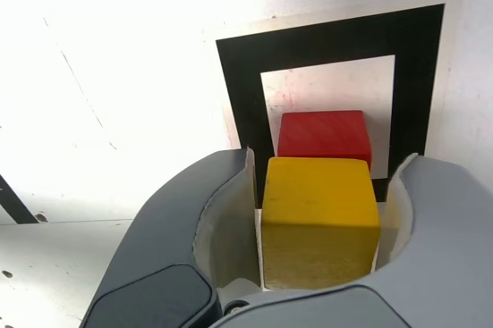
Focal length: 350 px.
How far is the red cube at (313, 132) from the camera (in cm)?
16.2
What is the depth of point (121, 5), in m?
0.16
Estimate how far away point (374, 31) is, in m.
0.15
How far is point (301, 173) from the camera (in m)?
0.13
